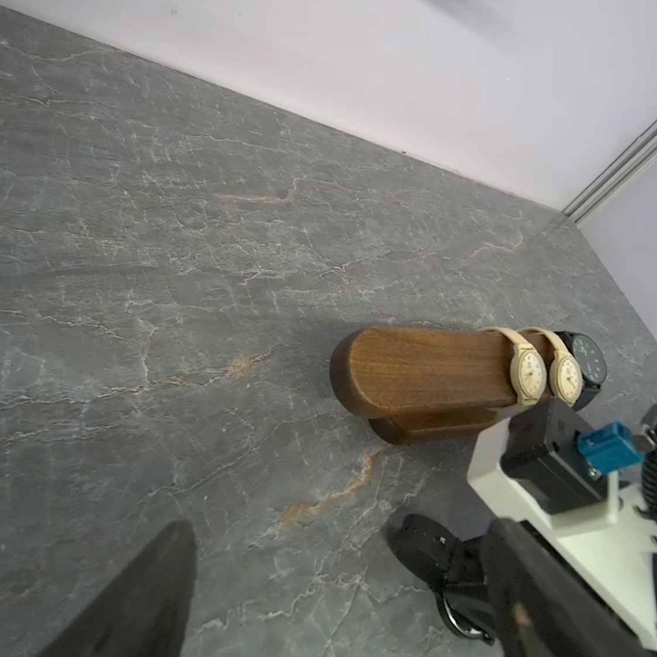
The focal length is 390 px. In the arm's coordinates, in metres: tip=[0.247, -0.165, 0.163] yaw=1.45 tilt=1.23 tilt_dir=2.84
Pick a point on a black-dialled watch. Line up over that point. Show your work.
Black-dialled watch: pixel (582, 346)
Going straight down, the gripper lands at: (200, 617)
Error right in the picture ~ 0.248 m
Error up in the picture ~ 0.171 m
Picture right, in the arm's axes = (cos(yaw), sin(yaw)) = (cos(1.45), sin(1.45)) = (0.121, 0.993)
Picture up, in the arm's axes = (-sin(yaw), cos(yaw)) = (-0.993, 0.121)
Move = error right * picture right + error up * picture up = 0.248 * (0.121, 0.993) + 0.171 * (-0.993, 0.121) = (-0.140, 0.267) m
Goal = tip + move = (0.247, -0.165) + (-0.140, 0.267) = (0.107, 0.102) m
Length of the move = sqrt((-0.140)**2 + 0.267**2) = 0.301 m
Lined up to begin with (within 0.02 m)? 0.301 >= 0.02, so no
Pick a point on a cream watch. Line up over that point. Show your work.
Cream watch: pixel (567, 382)
Going straight down, the gripper lands at: (200, 617)
Error right in the picture ~ 0.221 m
Error up in the picture ~ 0.136 m
Picture right, in the arm's axes = (cos(yaw), sin(yaw)) = (cos(1.45), sin(1.45)) = (0.121, 0.993)
Picture up, in the arm's axes = (-sin(yaw), cos(yaw)) = (-0.993, 0.121)
Move = error right * picture right + error up * picture up = 0.221 * (0.121, 0.993) + 0.136 * (-0.993, 0.121) = (-0.108, 0.236) m
Goal = tip + move = (0.247, -0.165) + (-0.108, 0.236) = (0.139, 0.071) m
Length of the move = sqrt((-0.108)**2 + 0.236**2) = 0.260 m
Lined up to begin with (within 0.02 m)? 0.260 >= 0.02, so no
